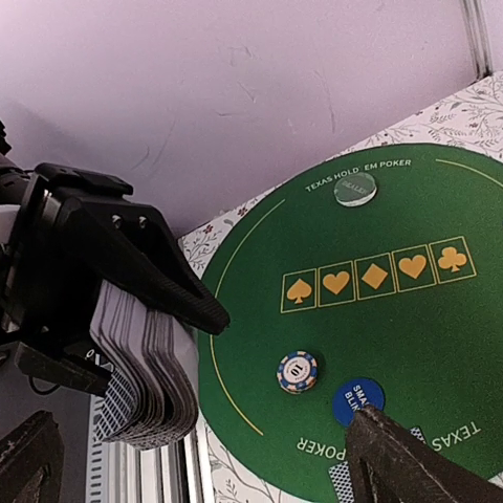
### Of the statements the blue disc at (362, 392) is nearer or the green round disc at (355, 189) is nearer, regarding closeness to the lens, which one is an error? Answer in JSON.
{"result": "the green round disc is nearer"}

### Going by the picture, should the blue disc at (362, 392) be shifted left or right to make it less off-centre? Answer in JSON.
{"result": "left"}

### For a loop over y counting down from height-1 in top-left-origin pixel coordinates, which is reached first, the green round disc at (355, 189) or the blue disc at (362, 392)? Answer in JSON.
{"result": "the blue disc"}

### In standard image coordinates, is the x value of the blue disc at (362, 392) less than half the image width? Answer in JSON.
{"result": "no"}

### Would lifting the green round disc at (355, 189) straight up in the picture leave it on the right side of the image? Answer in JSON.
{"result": "yes"}

